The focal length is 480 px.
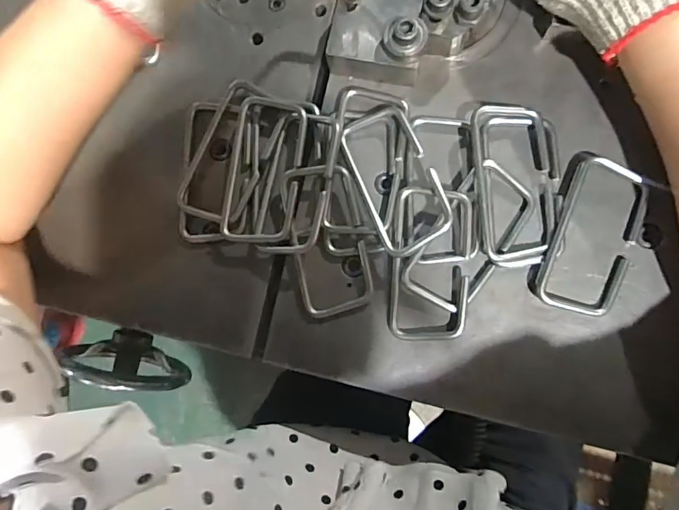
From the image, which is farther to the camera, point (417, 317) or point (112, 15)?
point (417, 317)

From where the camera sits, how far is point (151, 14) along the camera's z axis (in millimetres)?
258

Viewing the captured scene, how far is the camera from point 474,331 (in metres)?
0.336

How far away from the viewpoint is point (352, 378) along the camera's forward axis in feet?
1.113

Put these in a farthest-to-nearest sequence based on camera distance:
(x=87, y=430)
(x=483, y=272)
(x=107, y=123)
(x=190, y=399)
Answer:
1. (x=190, y=399)
2. (x=107, y=123)
3. (x=483, y=272)
4. (x=87, y=430)

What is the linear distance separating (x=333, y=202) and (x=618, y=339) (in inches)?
8.45

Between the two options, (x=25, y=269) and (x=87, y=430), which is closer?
(x=87, y=430)

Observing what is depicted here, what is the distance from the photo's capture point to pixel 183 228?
1.182 ft

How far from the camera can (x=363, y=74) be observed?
1.176 ft

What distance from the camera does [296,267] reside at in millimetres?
346

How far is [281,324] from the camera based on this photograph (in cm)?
35.1

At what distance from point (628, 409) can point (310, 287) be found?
0.749 ft

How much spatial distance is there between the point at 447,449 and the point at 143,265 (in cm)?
47.9

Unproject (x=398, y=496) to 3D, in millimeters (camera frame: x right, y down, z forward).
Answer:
(44, 179, 358)

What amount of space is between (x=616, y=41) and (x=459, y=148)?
111mm

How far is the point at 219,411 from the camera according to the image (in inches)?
47.13

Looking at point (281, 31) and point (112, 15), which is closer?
point (112, 15)

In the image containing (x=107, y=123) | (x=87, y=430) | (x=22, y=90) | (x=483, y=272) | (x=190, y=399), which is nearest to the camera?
(x=87, y=430)

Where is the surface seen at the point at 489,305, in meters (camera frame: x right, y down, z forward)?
(0.103, 0.035, 0.333)

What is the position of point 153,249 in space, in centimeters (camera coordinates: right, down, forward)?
(-14.0, -0.4, 36.1)

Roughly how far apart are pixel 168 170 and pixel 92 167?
6.2cm

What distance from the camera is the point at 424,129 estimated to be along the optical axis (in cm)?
35.3

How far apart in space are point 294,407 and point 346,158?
413mm
